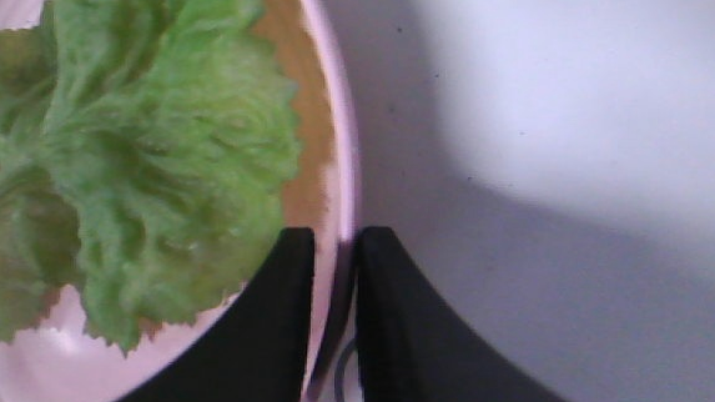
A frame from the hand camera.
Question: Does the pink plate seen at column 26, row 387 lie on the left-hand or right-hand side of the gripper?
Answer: left

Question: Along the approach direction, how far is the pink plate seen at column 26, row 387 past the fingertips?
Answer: 5.9 centimeters from the fingertips.

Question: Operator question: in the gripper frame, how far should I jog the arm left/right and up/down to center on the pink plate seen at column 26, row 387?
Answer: Shift 10.2 centimeters left and 8.5 centimeters down.

